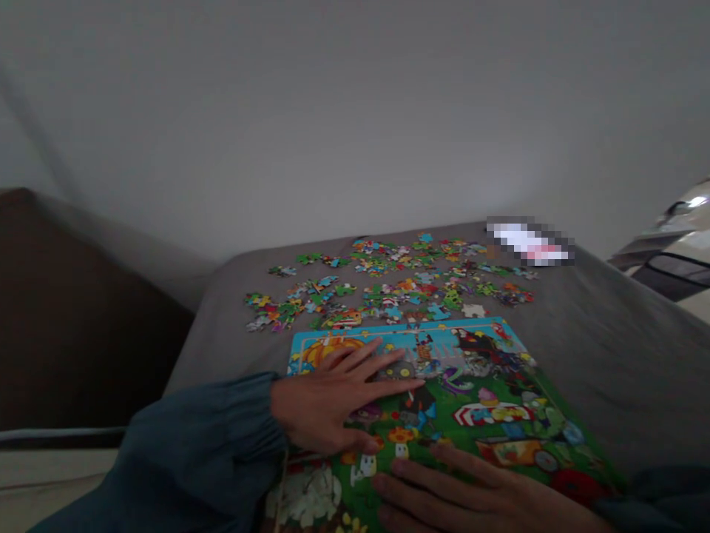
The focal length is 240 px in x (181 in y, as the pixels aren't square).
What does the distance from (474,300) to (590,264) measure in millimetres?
239

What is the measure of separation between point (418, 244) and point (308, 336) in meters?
0.321

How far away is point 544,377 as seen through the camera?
26.2 centimetres

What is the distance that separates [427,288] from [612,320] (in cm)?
25.2

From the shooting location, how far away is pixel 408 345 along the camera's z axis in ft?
1.018

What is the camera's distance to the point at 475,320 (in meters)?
0.334

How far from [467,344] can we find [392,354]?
0.339 ft

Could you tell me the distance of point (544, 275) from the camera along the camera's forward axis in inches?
15.47

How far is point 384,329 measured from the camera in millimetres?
336

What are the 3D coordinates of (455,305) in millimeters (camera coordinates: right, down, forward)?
(155, 80, 359)

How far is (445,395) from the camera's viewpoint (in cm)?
25.7

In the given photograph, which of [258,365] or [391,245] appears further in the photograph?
[391,245]

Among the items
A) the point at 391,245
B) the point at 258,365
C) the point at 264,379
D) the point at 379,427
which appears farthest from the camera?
the point at 391,245

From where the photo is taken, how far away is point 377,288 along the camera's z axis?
0.399 meters

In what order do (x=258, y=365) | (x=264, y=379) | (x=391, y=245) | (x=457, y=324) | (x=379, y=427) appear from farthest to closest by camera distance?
(x=391, y=245), (x=457, y=324), (x=258, y=365), (x=379, y=427), (x=264, y=379)

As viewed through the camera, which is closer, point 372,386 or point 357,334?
point 372,386

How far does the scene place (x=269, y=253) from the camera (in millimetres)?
491

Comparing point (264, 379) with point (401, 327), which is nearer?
point (264, 379)

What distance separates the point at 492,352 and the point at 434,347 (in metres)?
0.071

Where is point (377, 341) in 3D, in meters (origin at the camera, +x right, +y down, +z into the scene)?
(0.029, 0.127, 0.300)

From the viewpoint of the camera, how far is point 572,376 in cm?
25.9

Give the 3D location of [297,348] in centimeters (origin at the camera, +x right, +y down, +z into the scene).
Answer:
(-7.7, 14.6, 32.0)

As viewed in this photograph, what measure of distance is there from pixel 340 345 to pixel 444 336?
14.3cm
